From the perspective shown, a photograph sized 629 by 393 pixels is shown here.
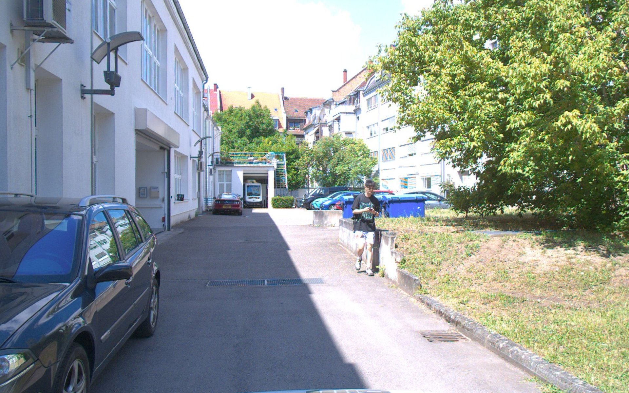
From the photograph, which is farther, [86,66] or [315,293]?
[86,66]

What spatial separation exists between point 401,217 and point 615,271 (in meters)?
7.39

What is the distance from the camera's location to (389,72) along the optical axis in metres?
12.0

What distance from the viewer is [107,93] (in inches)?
481

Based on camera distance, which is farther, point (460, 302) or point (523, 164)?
point (523, 164)

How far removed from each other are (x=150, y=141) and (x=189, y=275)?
8021 millimetres

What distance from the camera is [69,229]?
4.56 metres

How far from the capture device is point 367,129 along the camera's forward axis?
6358cm

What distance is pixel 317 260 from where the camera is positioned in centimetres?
1227

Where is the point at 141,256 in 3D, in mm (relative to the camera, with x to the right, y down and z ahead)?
(-1748, 591, 5188)

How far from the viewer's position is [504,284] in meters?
7.53

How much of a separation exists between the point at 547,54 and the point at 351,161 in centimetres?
4896

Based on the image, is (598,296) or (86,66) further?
(86,66)

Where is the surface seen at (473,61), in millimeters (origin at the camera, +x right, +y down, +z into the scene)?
(2902, -2367, 9951)

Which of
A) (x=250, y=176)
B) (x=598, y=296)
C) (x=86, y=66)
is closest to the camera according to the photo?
(x=598, y=296)

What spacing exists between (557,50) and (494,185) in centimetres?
520

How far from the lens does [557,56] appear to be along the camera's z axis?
24.9ft

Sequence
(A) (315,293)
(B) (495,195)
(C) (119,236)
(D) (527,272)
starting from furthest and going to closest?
(B) (495,195), (A) (315,293), (D) (527,272), (C) (119,236)

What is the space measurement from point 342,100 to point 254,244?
208ft

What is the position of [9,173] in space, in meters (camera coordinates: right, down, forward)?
(-4.08, -0.25, 6.95)

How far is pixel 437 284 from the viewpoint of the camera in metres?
8.13

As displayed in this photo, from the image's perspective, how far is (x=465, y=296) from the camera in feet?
24.1

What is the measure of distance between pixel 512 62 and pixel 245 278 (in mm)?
5918
